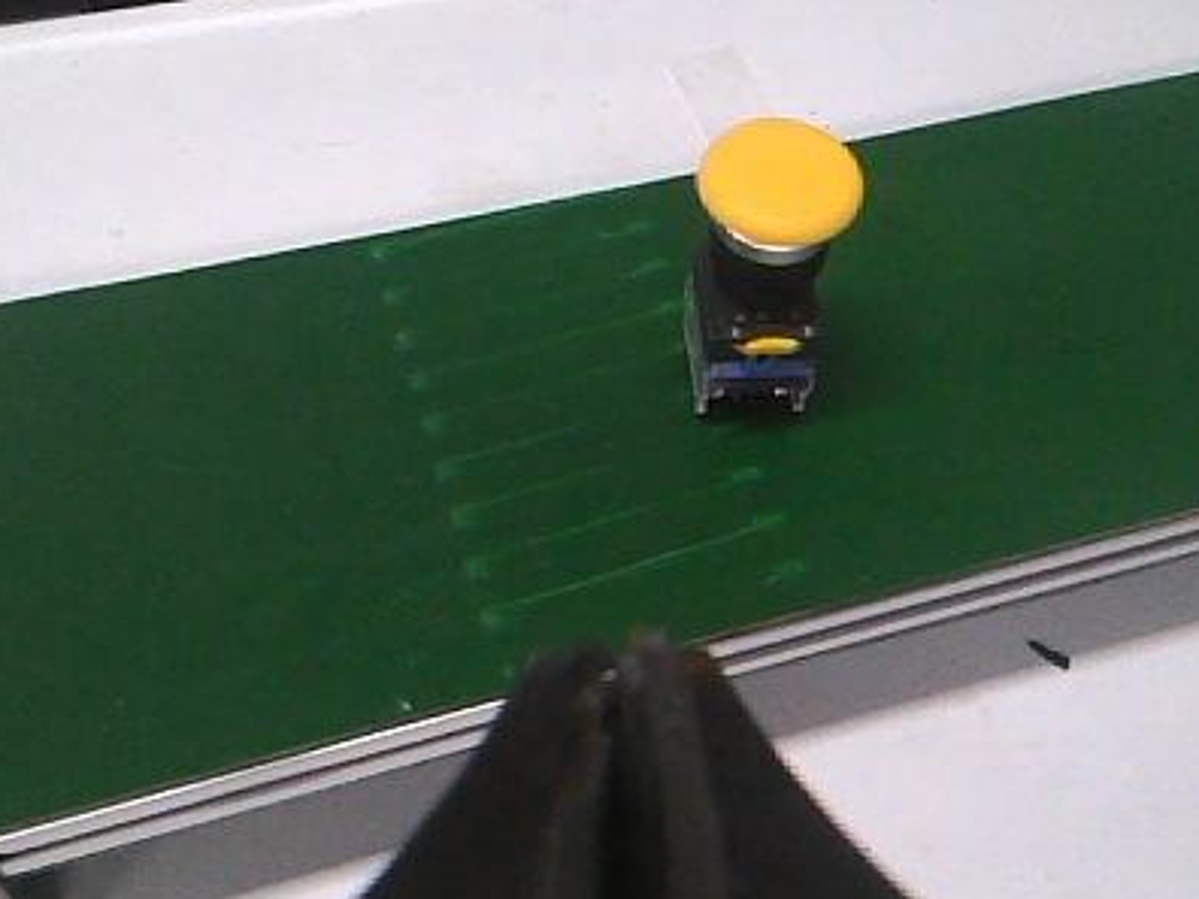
the yellow button at x=776, y=180 grip opening:
1.5 inches.
the yellow button at x=776, y=180 distance from viewpoint:
13.2 inches.
